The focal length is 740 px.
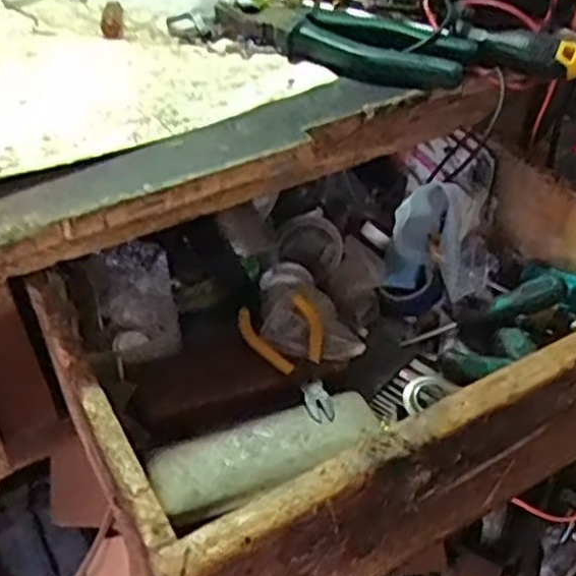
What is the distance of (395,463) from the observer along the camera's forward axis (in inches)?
14.67

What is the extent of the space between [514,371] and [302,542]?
0.497 ft

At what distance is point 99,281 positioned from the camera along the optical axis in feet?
1.664

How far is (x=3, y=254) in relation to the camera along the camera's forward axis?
38.7 cm

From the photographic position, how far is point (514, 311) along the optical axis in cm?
54.6

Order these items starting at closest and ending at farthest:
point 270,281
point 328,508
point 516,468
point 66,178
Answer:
1. point 328,508
2. point 66,178
3. point 516,468
4. point 270,281

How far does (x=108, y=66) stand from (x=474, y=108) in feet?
0.932

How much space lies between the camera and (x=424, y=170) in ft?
2.128

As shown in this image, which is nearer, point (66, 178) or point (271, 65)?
point (66, 178)

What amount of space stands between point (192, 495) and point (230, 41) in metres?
0.329

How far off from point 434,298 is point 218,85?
9.17 inches

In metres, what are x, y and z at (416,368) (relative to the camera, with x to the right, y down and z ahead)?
(0.096, 0.060, 0.547)

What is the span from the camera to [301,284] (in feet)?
1.852

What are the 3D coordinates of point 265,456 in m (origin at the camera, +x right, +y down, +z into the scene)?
(-0.014, 0.102, 0.447)

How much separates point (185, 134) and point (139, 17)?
181 mm

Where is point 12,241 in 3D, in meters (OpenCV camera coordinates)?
(-0.143, -0.024, 0.385)

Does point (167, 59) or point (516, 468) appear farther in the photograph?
point (167, 59)

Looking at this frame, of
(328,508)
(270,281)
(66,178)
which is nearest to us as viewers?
(328,508)

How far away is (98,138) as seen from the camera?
0.446 metres

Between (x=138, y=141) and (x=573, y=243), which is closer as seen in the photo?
(x=138, y=141)

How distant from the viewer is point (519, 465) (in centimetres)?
46.0

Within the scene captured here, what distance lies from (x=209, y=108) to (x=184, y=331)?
161 mm

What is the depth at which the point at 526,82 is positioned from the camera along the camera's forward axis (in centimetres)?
52.7
